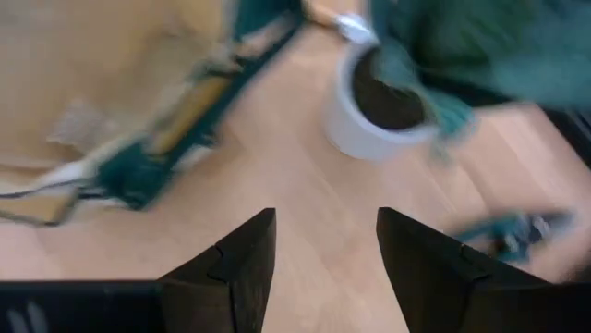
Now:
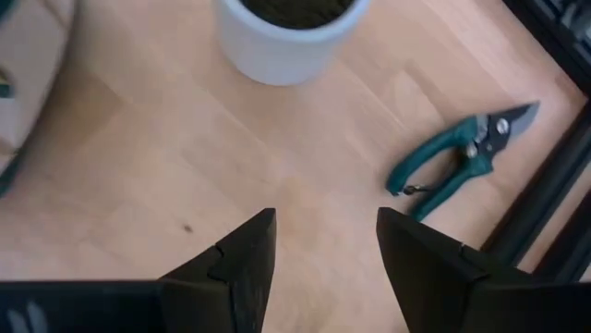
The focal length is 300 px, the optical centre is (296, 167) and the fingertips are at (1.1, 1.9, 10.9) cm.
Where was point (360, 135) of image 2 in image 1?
[417, 209]
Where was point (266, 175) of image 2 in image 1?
[339, 228]
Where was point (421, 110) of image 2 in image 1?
[470, 198]
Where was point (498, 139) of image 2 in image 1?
[533, 233]
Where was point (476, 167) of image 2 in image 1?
[512, 253]
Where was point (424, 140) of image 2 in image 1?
[468, 222]
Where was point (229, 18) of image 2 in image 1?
[337, 108]
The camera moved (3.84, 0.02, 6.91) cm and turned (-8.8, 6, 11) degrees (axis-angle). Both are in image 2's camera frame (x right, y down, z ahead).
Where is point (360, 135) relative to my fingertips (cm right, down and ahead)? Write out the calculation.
In image 1: (417, 209)
Lens distortion: small
Without the rotation = (417, 209) rotated by (8.8, -6, -11) degrees = (383, 142)
Disparity in x = 383 − 360 = 23 px
Pixels from centre = 383 − 296 = 87 px
Depth = (focal length × move right − pixels from centre × move ahead) ÷ disparity = (300 × 3.84 − 87 × 6.91) ÷ 23 = (1152 − 601.17) ÷ 23 = 550.83 ÷ 23 = 23.9 cm
Right of the camera = (x − centre x) × depth ÷ focal length = (360 − 296) × 23.9 ÷ 300 = 5.1 cm
Down from the camera = (y − centre y) × depth ÷ focal length = (135 − 167) × 23.9 ÷ 300 = -2.5 cm
From the fingertips = (right, down, depth) − fingertips = (5.1, -2.5, 23.9) − (1.1, 1.9, 10.9) = (4.0, -4.4, 13.0) cm
Between the fingers? no
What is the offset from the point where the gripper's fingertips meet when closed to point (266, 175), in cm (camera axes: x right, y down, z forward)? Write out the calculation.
In image 1: (339, 228)
Lens distortion: small
Without the rotation = (339, 228) rotated by (8.8, -6, -11) degrees = (313, 175)
Disparity in x = 313 − 266 = 47 px
Pixels from centre = 313 − 296 = 17 px
Depth = (focal length × move right − pixels from centre × move ahead) ÷ disparity = (300 × 3.84 − 17 × 6.91) ÷ 47 = (1152 − 117.47) ÷ 47 = 1034.53 ÷ 47 = 22.0 cm
Right of the camera = (x − centre x) × depth ÷ focal length = (266 − 296) × 22.0 ÷ 300 = -2.2 cm
Down from the camera = (y − centre y) × depth ÷ focal length = (175 − 167) × 22.0 ÷ 300 = 0.6 cm
From the fingertips = (right, down, depth) − fingertips = (-2.2, 0.6, 22.0) − (1.1, 1.9, 10.9) = (-3.3, -1.3, 11.1) cm
Between the fingers? no
